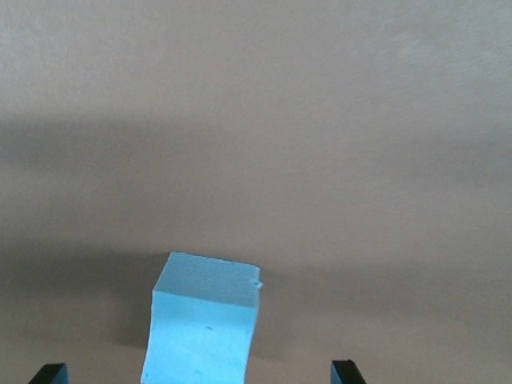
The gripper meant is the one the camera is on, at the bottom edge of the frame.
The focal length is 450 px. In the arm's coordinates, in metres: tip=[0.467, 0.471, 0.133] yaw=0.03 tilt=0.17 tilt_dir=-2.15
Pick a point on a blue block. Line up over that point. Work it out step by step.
Blue block: pixel (201, 328)
Where the gripper would land: (230, 250)
Offset right in the image: about -0.011 m
Offset up in the image: about -0.020 m
Image right, in the arm's axes = (cos(yaw), sin(yaw)) = (cos(0.03), sin(0.03)) = (1.000, 0.030)
Image up, in the arm's axes = (-sin(yaw), cos(yaw)) = (-0.030, 1.000)
Move = offset right * image right + offset up * image up = -0.011 * (1.000, 0.030) + (-0.020) * (-0.030, 1.000) = (-0.010, -0.020) m
Target = tip + move = (0.467, 0.471) + (-0.010, -0.020) = (0.457, 0.451) m
Length of the move = sqrt((-0.010)^2 + (-0.020)^2) = 0.022 m
Lined up before the move (within 0.02 m)? 0.022 >= 0.02, so no
